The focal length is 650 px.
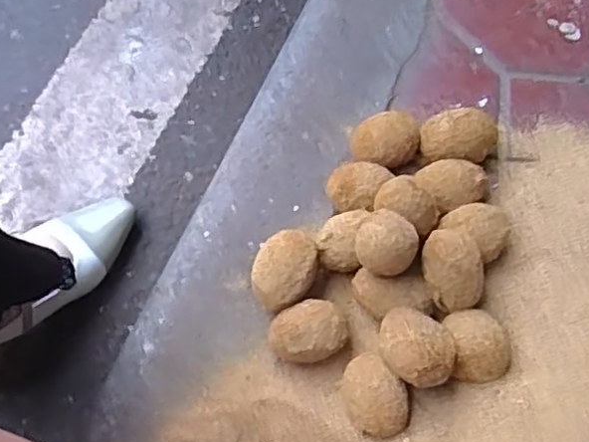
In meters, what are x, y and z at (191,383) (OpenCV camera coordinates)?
(-0.082, 0.129, 0.513)

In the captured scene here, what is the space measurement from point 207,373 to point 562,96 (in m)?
0.428

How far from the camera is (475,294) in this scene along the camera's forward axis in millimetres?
493

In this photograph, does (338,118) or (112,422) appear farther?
(338,118)

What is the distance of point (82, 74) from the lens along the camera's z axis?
0.767 meters

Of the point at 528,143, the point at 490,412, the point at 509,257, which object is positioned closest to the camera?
the point at 490,412

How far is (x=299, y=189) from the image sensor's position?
587 millimetres

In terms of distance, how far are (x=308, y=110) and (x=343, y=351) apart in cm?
23.7

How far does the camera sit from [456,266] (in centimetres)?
48.1

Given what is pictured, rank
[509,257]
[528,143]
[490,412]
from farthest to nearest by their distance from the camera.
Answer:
1. [528,143]
2. [509,257]
3. [490,412]

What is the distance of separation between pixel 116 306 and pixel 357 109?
0.309 meters

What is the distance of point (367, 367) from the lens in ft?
1.580

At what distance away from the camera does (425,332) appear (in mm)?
459

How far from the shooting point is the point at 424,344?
1.491ft

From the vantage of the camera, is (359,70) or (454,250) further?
(359,70)

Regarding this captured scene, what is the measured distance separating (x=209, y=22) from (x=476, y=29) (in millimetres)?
322

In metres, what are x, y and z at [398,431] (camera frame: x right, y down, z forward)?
(0.075, 0.151, 0.462)

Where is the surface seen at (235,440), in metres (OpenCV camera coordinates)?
(-0.045, 0.169, 0.496)

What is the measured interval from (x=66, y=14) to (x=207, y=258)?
1.370 ft

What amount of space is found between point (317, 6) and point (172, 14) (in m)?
0.212

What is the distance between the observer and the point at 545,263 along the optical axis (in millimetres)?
531

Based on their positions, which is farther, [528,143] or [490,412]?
[528,143]

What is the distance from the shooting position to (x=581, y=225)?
54.1 centimetres
